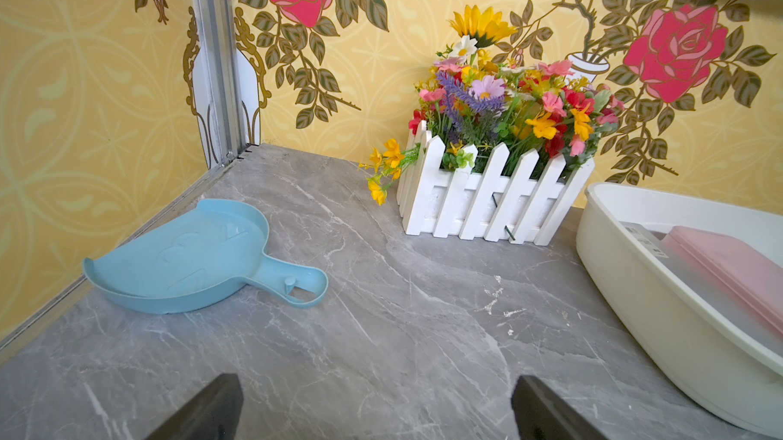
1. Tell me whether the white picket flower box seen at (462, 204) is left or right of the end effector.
right
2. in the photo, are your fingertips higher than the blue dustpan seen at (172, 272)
no
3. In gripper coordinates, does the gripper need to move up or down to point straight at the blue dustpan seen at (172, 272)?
down
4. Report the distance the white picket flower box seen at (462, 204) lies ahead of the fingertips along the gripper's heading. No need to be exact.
~261 millimeters
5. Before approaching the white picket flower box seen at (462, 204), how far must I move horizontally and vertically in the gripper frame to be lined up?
110 millimeters right, 46 millimeters down
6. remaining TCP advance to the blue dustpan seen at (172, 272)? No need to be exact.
~154 millimeters
